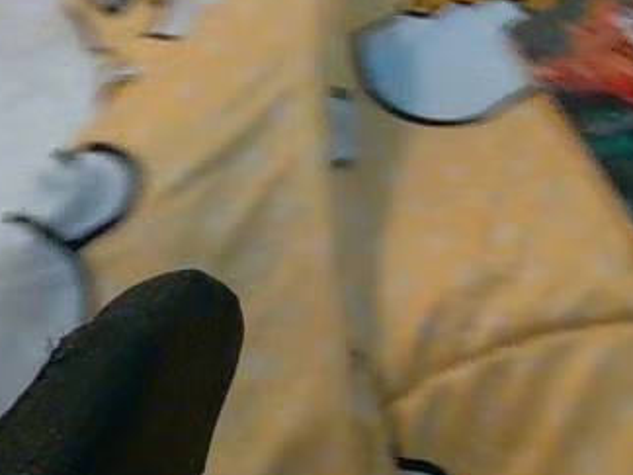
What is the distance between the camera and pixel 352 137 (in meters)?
0.375

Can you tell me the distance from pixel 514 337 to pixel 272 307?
4.06 inches

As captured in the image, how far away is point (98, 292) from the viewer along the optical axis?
35.1cm

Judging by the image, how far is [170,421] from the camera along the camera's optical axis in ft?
0.271

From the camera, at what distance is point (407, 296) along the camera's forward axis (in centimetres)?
35.1

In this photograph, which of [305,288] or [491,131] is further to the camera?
[491,131]

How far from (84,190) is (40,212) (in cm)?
2.4

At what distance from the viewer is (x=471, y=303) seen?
0.341 metres

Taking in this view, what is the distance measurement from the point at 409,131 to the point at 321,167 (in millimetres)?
81

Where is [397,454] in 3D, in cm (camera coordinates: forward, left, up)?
(35.1, -3.6, -9.6)

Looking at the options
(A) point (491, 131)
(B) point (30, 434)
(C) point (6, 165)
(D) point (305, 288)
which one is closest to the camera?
(B) point (30, 434)

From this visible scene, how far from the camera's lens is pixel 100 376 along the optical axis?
0.075 metres

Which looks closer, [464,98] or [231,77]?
[231,77]

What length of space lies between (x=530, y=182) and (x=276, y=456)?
16.8 cm

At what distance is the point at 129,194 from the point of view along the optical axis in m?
0.355

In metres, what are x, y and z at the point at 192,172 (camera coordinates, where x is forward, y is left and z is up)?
(0.355, 0.052, 0.028)

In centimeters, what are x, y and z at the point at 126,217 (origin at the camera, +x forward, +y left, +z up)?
(35.2, 8.0, 0.8)

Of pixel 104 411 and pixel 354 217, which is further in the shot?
pixel 354 217

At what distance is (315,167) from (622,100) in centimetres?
15.7

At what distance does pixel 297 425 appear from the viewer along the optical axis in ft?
1.109

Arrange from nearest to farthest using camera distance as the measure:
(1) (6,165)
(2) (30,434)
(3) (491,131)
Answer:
1. (2) (30,434)
2. (3) (491,131)
3. (1) (6,165)

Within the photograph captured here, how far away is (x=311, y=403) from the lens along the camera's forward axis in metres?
0.337

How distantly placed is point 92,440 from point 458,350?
0.931 ft
